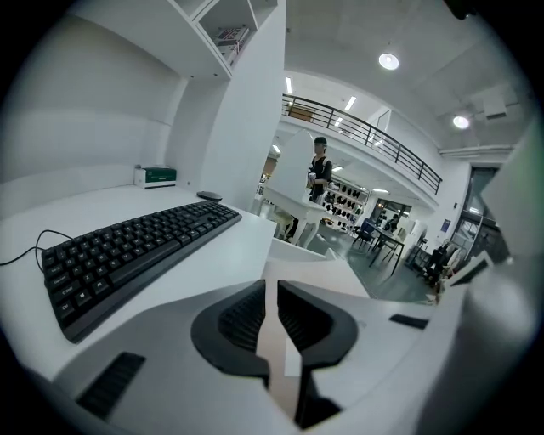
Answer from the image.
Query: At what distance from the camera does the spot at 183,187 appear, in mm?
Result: Around 508 mm
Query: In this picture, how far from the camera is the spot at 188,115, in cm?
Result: Around 41.0 cm
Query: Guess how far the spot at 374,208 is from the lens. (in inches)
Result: Around 176.5 in
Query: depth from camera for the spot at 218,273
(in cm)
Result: Around 18.8 cm
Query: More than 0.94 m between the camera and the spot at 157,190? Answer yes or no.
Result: No
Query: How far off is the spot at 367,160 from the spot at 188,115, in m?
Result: Around 4.611 m
